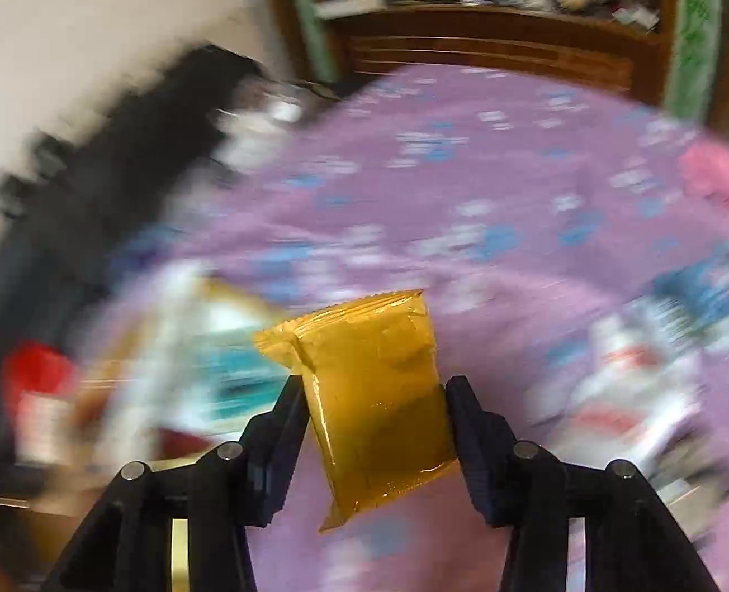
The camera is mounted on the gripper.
orange plastic packet pixel: [374, 387]
the point at [192, 338] camera depth (inches): 9
pixel of the purple flowered cloth: [492, 209]
